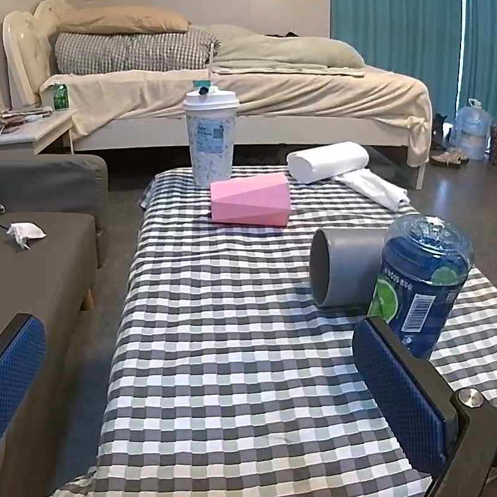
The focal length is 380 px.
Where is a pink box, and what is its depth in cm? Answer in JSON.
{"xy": [257, 199], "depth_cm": 44.6}
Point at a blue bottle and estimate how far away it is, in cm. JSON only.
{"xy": [426, 257], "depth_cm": 21.2}
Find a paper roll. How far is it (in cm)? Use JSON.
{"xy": [318, 164], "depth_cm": 58.1}
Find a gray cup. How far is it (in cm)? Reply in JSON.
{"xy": [345, 257], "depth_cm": 29.6}
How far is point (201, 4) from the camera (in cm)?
281.1
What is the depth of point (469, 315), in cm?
28.5
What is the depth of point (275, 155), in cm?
204.3
